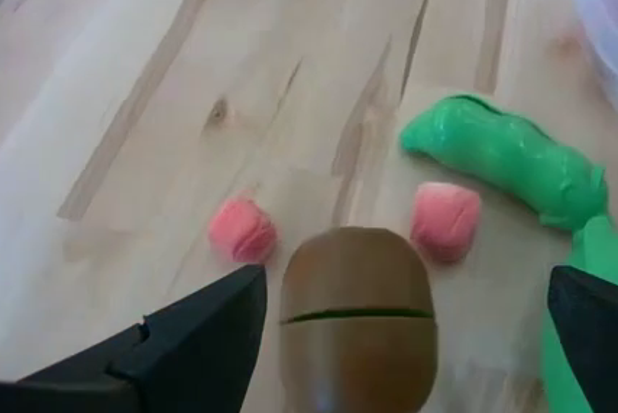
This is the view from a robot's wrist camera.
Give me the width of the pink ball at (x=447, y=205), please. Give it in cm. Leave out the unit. 2.8
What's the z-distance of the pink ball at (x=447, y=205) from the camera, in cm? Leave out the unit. 20.4
